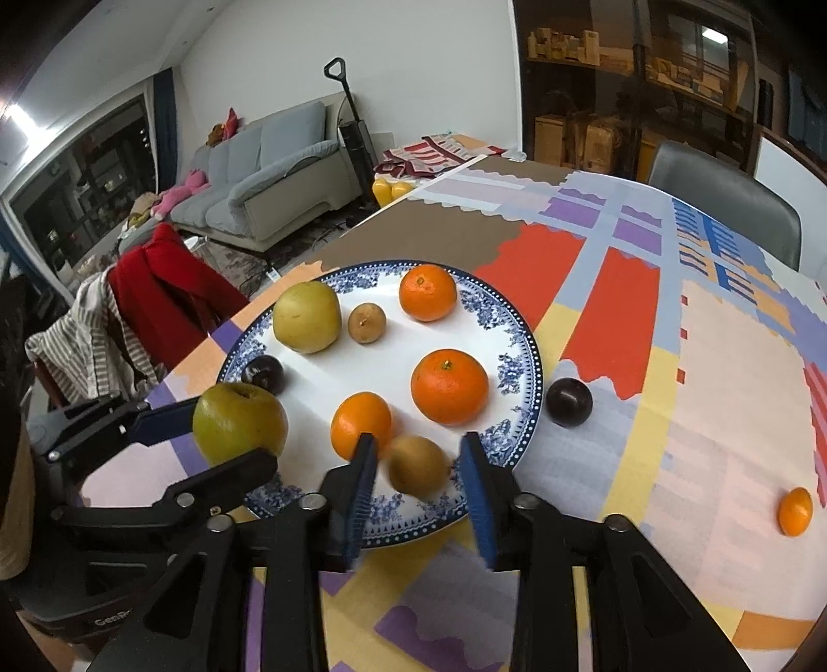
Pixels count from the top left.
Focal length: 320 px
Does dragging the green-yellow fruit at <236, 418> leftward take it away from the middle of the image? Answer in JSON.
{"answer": "yes"}
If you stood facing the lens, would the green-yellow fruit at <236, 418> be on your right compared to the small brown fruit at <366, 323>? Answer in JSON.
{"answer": "yes"}
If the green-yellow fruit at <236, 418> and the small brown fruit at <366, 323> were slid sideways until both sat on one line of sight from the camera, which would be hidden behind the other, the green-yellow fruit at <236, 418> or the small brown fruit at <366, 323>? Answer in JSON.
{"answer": "the small brown fruit"}
